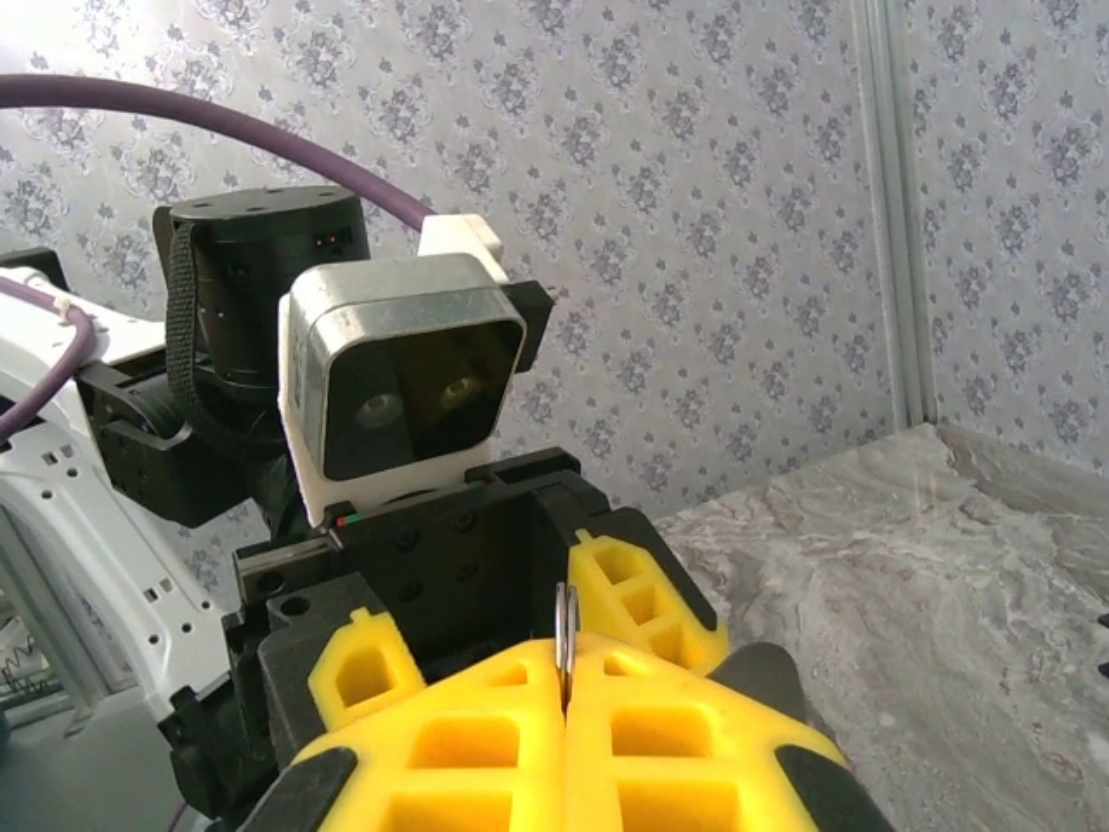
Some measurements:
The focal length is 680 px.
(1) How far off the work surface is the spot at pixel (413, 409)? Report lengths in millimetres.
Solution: 342 mm
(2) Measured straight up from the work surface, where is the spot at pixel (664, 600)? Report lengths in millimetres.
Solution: 283 mm
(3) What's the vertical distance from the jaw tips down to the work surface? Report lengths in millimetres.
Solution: 317 mm
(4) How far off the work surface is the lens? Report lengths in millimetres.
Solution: 379 mm
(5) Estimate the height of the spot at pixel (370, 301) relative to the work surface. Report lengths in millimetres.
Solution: 368 mm
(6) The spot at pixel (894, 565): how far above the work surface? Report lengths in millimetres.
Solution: 0 mm
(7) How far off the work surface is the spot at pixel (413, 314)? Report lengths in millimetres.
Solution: 363 mm
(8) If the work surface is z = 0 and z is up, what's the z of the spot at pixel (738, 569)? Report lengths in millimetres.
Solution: 0 mm
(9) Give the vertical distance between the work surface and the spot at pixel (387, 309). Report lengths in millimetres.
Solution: 365 mm
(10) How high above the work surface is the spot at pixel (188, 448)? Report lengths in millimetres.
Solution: 326 mm
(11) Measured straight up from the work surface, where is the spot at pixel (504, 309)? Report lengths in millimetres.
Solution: 358 mm
